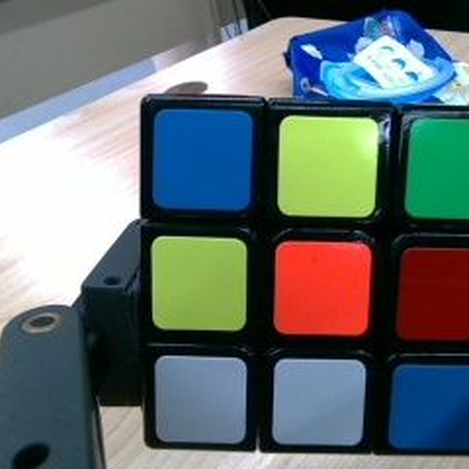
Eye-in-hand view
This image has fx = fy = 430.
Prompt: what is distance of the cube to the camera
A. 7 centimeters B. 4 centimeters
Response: A.

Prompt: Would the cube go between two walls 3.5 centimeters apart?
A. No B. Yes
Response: B.

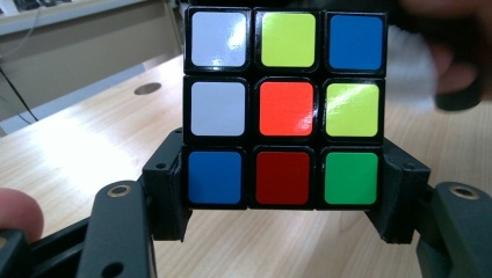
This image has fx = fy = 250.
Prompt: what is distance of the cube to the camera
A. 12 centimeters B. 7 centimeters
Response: B.

